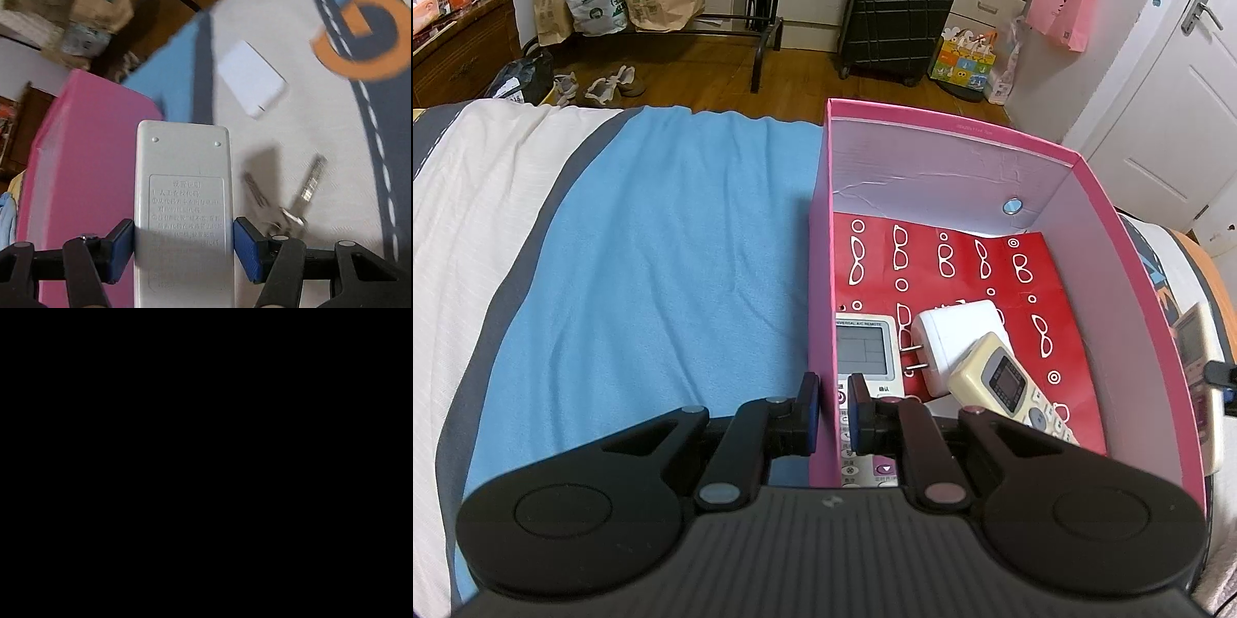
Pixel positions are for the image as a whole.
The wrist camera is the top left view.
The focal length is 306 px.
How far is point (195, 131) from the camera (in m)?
0.142
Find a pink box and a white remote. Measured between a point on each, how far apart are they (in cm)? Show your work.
Pink box: pixel (89, 159), depth ≈ 26.4 cm
White remote: pixel (183, 192), depth ≈ 13.3 cm
Gap across the image ≈ 8.5 cm
Depth gap = 26.4 − 13.3 = 13.1 cm
Total distance = √(gap across the image² + depth gap²) = √(8.5² + 13.1²) = 15.6 cm
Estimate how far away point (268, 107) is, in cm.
21.3
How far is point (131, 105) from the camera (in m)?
0.317
